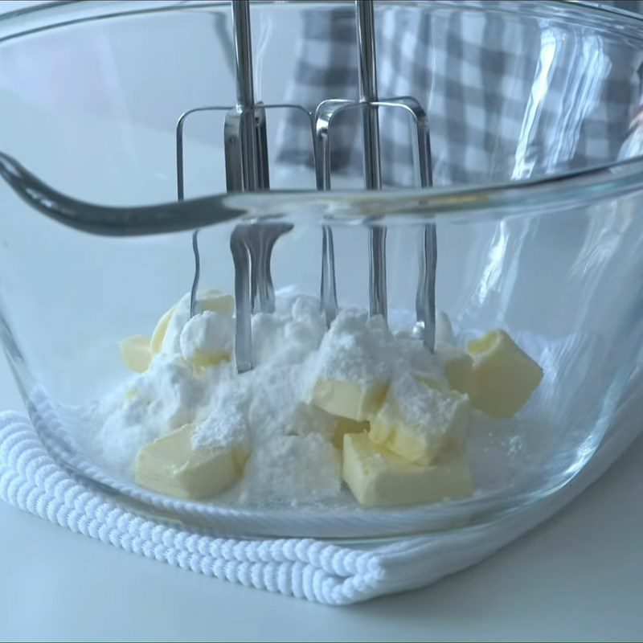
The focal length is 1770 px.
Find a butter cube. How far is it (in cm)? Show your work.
Pixel: (400, 475)
Edge pixels: (342, 465), (473, 488)
Span in pixels = √((473 - 342)² + (488 - 465)²) = 133 px
True span ≈ 3.6 cm
Distance from the camera = focal length × true span / span in pixels = 1770 × 3.6 / 133 = 47.9 cm
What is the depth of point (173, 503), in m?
0.498
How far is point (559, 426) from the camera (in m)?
0.518
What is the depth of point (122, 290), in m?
0.509
